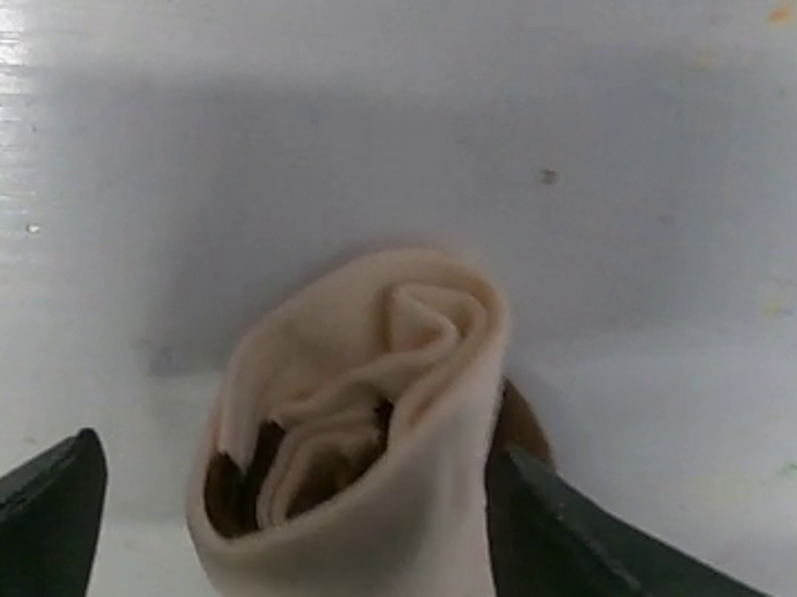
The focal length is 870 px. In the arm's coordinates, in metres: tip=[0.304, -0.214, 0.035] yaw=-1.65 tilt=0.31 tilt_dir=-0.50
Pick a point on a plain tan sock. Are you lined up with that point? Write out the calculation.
Plain tan sock: at (363, 402)
Going straight down, the gripper lands at: (293, 461)
Error right in the image ≈ 0.013 m
Error up in the image ≈ 0.006 m
Image right, in the arm's axes = (cos(yaw), sin(yaw)) = (cos(-1.65), sin(-1.65)) = (-0.079, -0.997)
Image up, in the arm's axes = (-sin(yaw), cos(yaw)) = (0.997, -0.079)
Move = error right × image right + error up × image up = 0.013 × (-0.079, -0.997) + 0.006 × (0.997, -0.079) = (0.005, -0.013) m
Goal = tip + move = (0.304, -0.214) + (0.005, -0.013) = (0.309, -0.227) m
Distance to move = √(0.005² + (-0.013)²) = 0.014 m
Lined up (within 0.02 m)? 0.014 < 0.02, so yes
